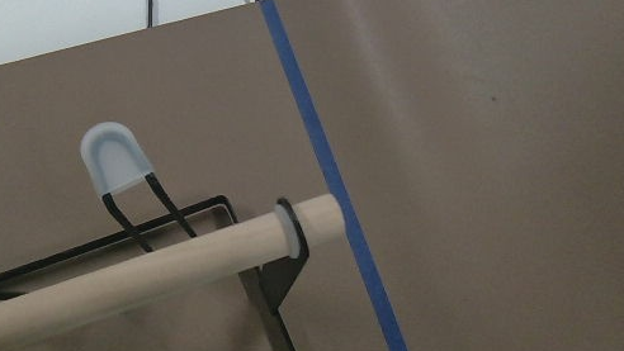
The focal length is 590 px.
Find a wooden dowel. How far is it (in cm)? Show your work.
Location: (43, 313)
Endpoints: (43, 287), (58, 333)
Size in pixels = sqrt((58 - 43)**2 + (333 - 287)**2) = 48 px
Real size ~ 1.4 cm
Depth = focal length * real size / size in pixels = 590 * 1.4 / 48 = 17.2 cm
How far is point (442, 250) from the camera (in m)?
0.352
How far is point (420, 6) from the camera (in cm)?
40.0
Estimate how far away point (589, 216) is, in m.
0.360
